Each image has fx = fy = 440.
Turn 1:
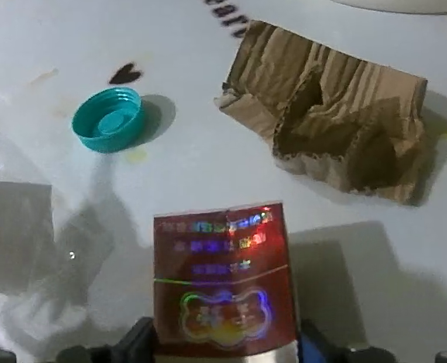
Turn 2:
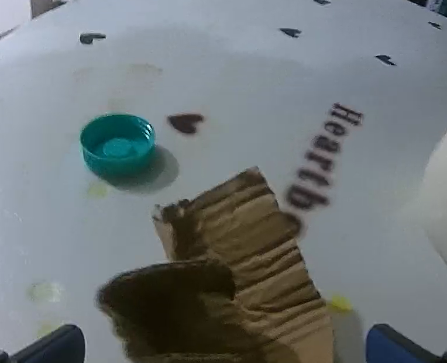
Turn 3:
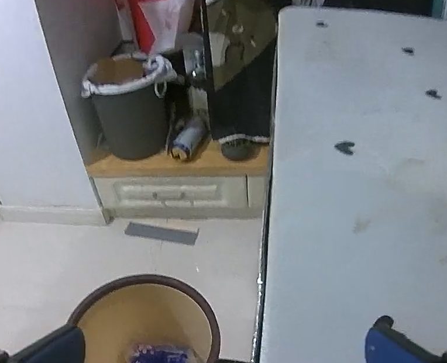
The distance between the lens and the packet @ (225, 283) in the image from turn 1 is 13.3 centimetres.
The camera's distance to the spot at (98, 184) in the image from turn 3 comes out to 135.5 centimetres.
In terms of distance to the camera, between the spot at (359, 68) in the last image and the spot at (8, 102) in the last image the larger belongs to the spot at (8, 102) in the last image.
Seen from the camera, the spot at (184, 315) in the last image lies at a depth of 70.3 centimetres.
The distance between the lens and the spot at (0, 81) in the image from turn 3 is 111.4 centimetres.
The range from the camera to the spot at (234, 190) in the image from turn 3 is 132.6 centimetres.
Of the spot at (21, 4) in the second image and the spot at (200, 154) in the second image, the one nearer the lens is the spot at (200, 154) in the second image.
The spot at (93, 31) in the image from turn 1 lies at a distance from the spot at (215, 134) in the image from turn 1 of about 20.3 centimetres.
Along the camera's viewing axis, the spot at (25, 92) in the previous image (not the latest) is 32.0 centimetres out.
